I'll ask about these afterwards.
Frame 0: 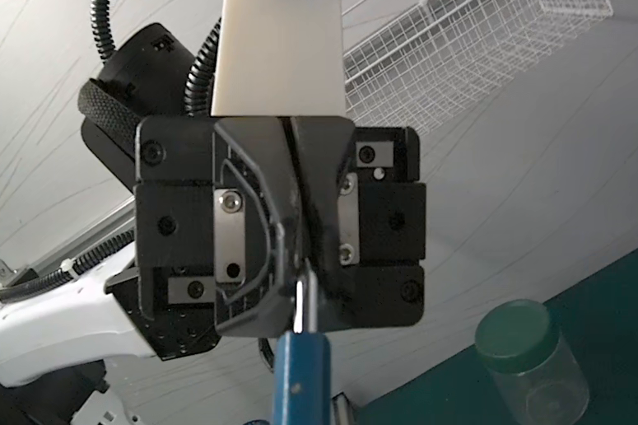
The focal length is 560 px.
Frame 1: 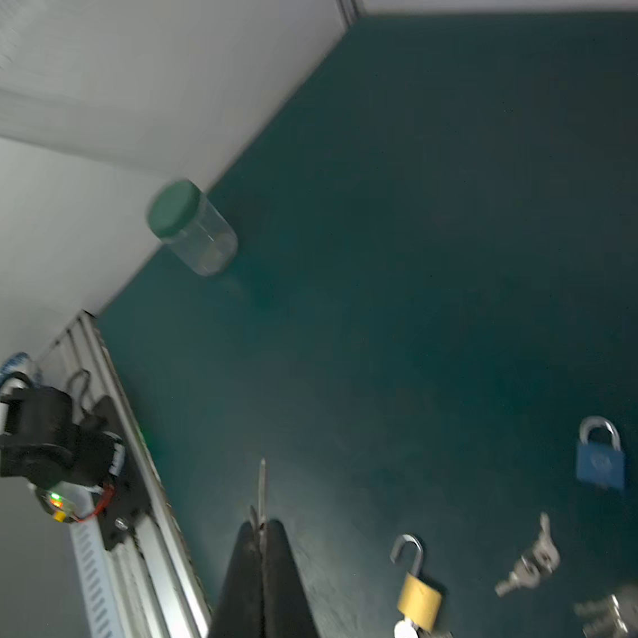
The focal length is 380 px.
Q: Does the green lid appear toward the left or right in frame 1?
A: left
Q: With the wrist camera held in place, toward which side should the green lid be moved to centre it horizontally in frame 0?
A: left
